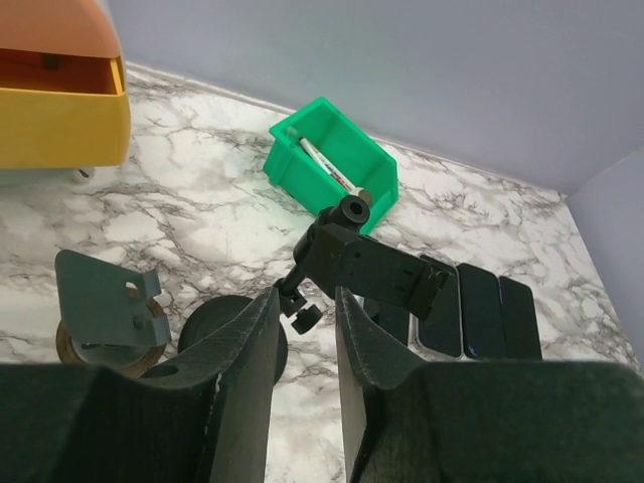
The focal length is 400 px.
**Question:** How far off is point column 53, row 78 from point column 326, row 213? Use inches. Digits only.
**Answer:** 11.9

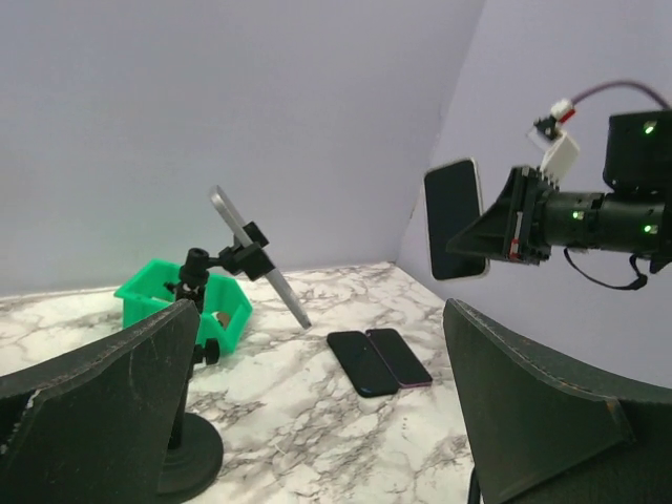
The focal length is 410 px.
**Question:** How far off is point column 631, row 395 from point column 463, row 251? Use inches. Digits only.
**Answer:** 16.9

